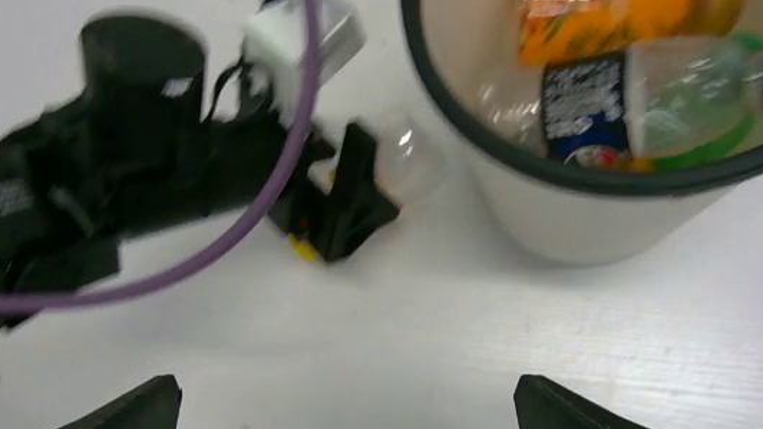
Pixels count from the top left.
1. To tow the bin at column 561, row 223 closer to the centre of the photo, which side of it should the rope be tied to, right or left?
left
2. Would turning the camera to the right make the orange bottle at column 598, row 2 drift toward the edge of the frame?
no
